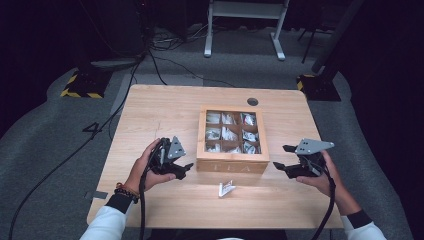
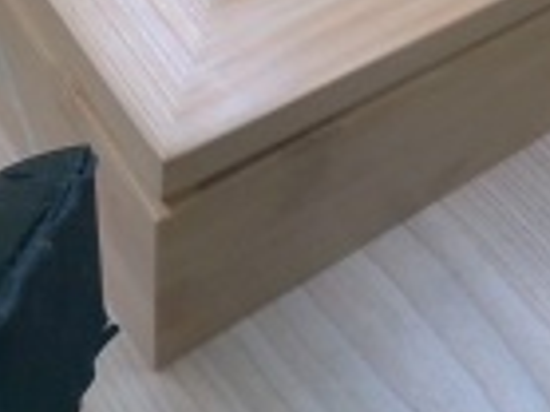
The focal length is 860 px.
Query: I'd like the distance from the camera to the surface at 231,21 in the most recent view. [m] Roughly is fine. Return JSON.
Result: {"estimate_m": 0.14}
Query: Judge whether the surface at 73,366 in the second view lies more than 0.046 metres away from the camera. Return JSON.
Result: {"estimate": true}
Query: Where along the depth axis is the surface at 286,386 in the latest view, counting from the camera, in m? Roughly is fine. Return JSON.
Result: {"estimate_m": 0.20}
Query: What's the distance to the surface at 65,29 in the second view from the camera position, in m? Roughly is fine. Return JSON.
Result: {"estimate_m": 0.13}
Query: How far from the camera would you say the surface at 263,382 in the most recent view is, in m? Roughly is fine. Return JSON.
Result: {"estimate_m": 0.20}
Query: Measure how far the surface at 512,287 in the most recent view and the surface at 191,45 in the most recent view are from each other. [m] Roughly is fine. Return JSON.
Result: {"estimate_m": 0.12}
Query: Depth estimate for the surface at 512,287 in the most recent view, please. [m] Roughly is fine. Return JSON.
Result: {"estimate_m": 0.22}
